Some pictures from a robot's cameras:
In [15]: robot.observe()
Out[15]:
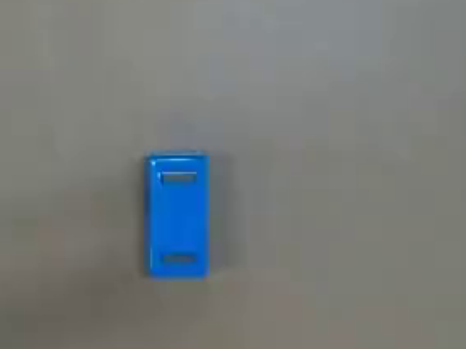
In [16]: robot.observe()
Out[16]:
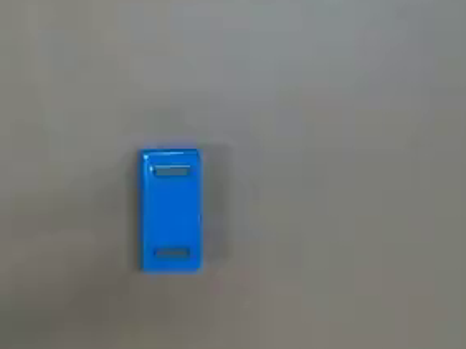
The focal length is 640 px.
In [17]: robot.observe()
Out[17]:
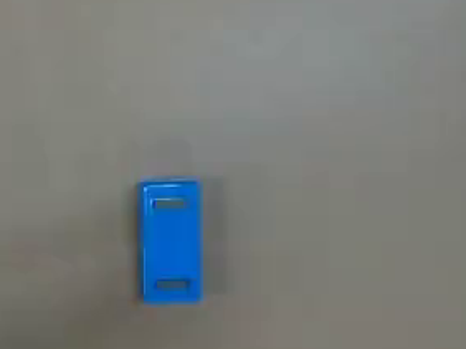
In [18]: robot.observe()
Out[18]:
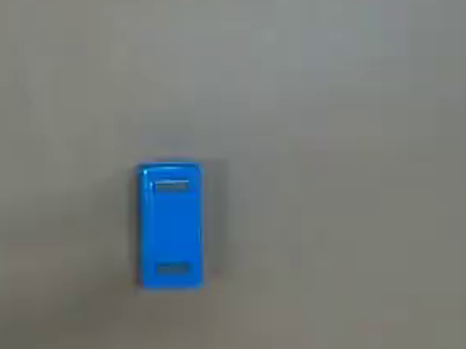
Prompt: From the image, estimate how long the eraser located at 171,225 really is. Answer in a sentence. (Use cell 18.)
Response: It's about 11.0 cm long.

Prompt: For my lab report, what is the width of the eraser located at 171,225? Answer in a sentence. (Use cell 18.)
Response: I'd estimate 5.5 cm.

